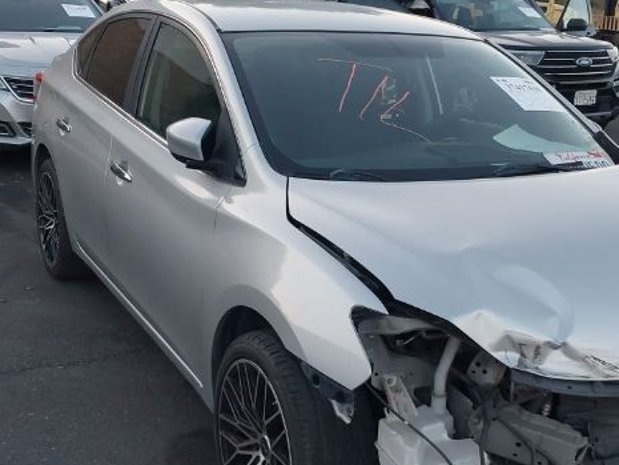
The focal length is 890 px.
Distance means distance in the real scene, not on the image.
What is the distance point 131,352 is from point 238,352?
1830 millimetres

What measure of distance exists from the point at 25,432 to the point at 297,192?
1722 mm

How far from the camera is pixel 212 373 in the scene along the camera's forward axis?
3265 mm

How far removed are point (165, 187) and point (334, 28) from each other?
3.48 feet

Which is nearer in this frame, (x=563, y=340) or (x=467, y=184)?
(x=563, y=340)

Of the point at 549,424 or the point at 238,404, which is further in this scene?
the point at 238,404

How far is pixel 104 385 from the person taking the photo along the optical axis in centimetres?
426

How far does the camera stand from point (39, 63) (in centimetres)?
828

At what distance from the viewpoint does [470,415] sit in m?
2.51

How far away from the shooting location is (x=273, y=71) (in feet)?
11.8

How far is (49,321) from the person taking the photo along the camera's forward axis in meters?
4.99

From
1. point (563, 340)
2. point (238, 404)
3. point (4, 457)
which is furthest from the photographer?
point (4, 457)

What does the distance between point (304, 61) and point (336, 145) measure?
51cm

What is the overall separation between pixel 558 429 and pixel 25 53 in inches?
280

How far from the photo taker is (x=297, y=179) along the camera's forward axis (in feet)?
10.2

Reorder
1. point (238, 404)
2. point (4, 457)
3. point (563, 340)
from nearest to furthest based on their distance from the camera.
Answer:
1. point (563, 340)
2. point (238, 404)
3. point (4, 457)

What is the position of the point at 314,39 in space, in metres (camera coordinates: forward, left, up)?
(3.85, -0.02, 0.83)

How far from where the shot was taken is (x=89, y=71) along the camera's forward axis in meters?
4.91

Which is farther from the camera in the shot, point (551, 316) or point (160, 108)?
point (160, 108)

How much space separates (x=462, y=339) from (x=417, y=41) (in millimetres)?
2078

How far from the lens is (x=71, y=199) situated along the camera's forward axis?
191 inches

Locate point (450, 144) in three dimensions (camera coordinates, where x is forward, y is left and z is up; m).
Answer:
(3.56, -0.56, 0.35)

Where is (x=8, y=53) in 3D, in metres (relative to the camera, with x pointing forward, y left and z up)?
(8.35, 2.74, 1.63)
